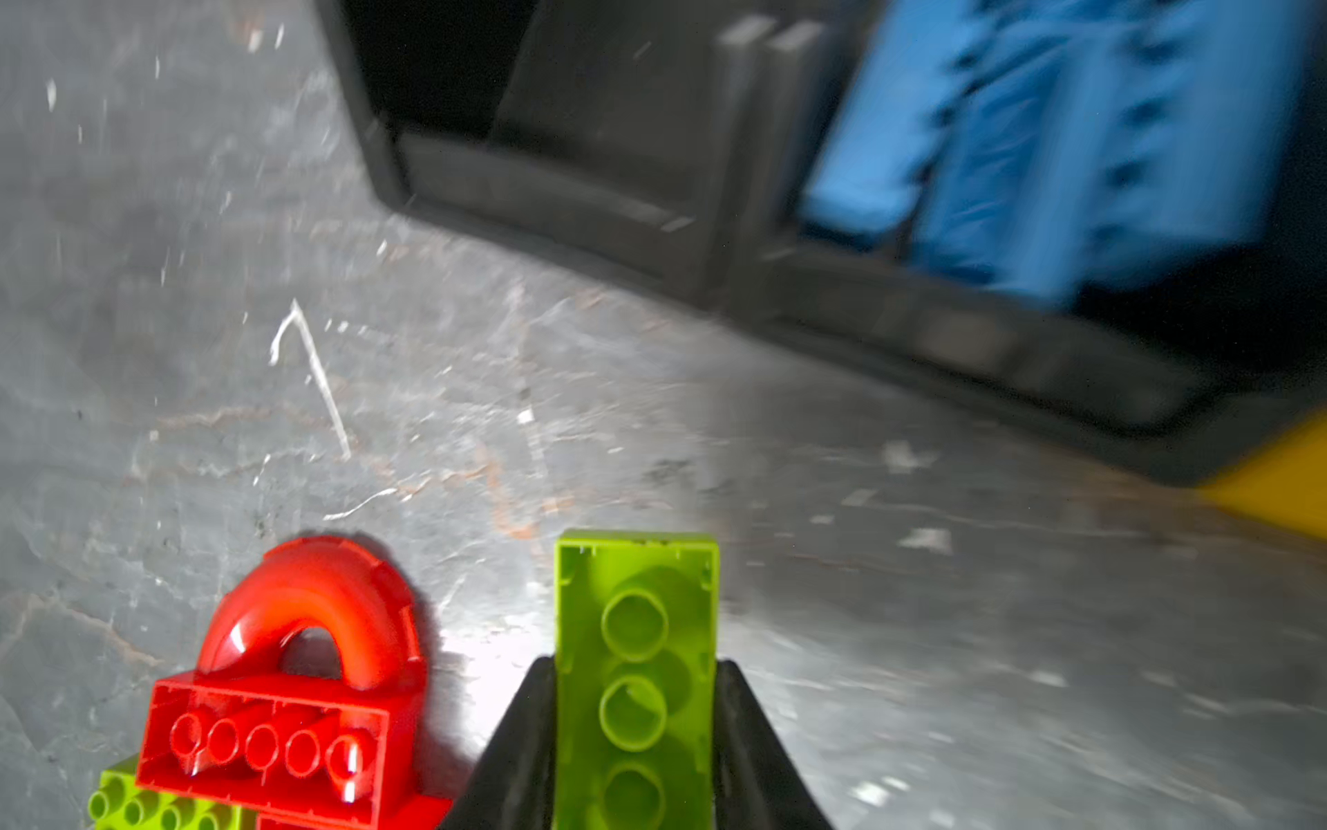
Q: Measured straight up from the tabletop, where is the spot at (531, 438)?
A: 0.0 centimeters
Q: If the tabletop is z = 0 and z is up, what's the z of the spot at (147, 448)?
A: 0.0 centimeters
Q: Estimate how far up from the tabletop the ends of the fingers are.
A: 6.3 centimeters
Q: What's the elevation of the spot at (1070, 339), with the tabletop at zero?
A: 4.5 centimeters
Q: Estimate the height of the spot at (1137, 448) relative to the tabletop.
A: 3.3 centimeters
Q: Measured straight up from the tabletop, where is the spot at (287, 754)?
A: 2.2 centimeters
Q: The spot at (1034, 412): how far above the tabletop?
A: 3.3 centimeters
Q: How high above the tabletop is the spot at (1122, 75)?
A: 3.1 centimeters
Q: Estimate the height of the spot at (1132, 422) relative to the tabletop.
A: 3.5 centimeters
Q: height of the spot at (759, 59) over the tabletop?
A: 7.7 centimeters
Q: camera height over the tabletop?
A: 16.1 centimeters
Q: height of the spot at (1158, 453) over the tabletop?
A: 3.4 centimeters
